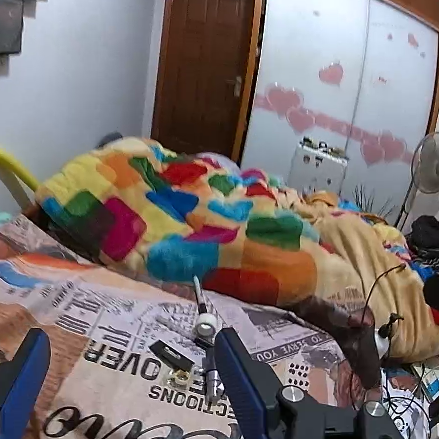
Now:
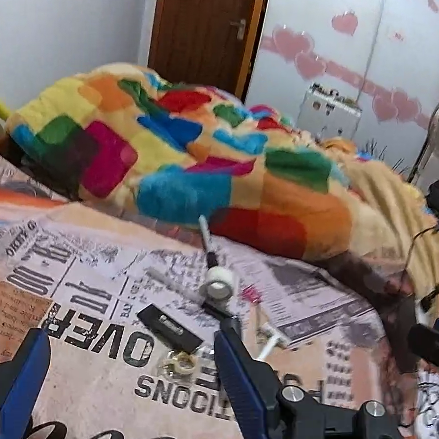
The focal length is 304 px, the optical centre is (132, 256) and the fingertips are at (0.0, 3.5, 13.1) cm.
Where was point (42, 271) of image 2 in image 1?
[80, 318]
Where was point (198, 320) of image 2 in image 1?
[191, 350]
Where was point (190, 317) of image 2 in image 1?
[185, 348]
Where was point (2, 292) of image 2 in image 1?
[53, 332]
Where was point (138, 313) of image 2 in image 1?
[149, 346]
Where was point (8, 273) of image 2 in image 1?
[56, 319]
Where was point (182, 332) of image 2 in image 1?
[180, 357]
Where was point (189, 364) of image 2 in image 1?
[185, 377]
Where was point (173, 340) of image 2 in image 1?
[173, 363]
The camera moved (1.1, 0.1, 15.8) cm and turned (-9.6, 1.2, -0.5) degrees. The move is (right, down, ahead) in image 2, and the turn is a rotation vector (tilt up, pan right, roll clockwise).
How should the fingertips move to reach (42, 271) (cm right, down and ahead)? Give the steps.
Same point in image 1: (80, 318)
Lens distortion: too large to triangulate
Estimated depth ≈ 35.9 cm
Right of the camera ≈ -11.0 cm
Down from the camera ≈ 1.8 cm
From the fingertips = (right, down, depth) - fingertips = (-11.0, 1.8, 35.9) - (0.0, 3.5, 13.1) = (-11.0, -1.7, 22.8) cm
Between the fingers? no
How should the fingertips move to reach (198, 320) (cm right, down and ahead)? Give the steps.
Same point in image 1: (191, 350)
Lens distortion: too large to triangulate
Estimated depth ≈ 32.5 cm
Right of the camera ≈ 7.4 cm
Down from the camera ≈ 7.0 cm
From the fingertips = (right, down, depth) - fingertips = (7.4, 7.0, 32.5) - (0.0, 3.5, 13.1) = (7.4, 3.5, 19.4) cm
Between the fingers? no
